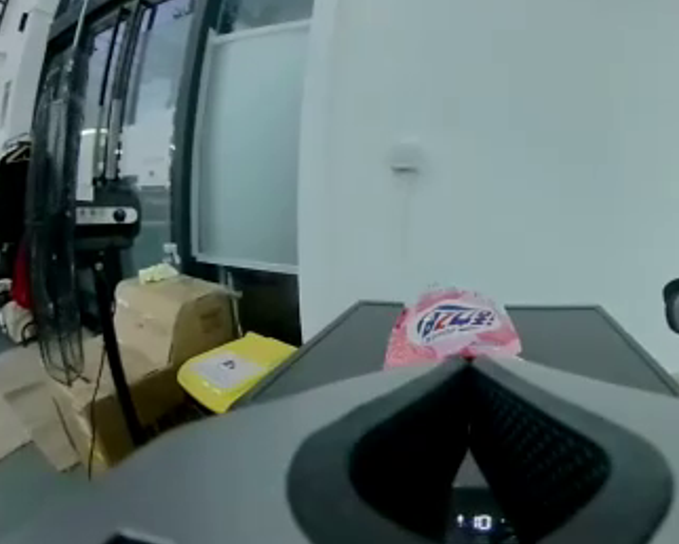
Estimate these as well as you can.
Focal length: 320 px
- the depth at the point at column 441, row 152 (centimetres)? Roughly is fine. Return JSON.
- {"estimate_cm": 90}
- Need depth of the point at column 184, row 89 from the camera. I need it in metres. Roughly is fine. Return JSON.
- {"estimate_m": 1.66}
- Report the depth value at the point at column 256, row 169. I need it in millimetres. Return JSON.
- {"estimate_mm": 1616}
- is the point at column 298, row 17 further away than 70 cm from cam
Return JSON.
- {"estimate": true}
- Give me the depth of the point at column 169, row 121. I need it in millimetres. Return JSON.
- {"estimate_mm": 1809}
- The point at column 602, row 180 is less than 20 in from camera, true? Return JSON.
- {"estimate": false}
